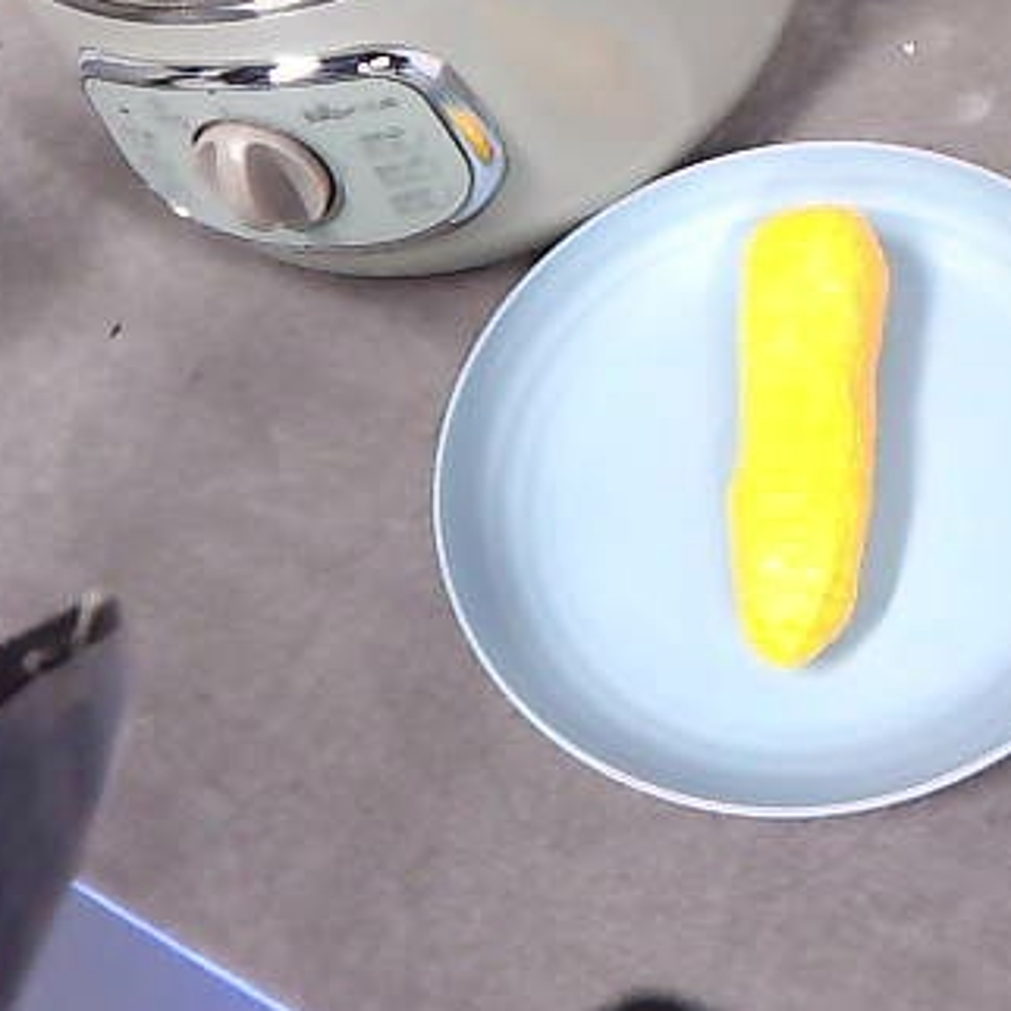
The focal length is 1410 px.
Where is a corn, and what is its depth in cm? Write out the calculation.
Position in the image: (811, 302)
Edge pixels: (785, 667), (820, 210)
Size in the image = sqrt((820 - 785)^2 + (667 - 210)^2) = 458 px
Physical size ≈ 12.7 cm
Depth = focal length * physical size / size in the image = 1410 * 12.7 / 458 = 39.1 cm
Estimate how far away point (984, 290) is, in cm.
40.8
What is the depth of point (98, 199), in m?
0.534
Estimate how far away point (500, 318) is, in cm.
42.7
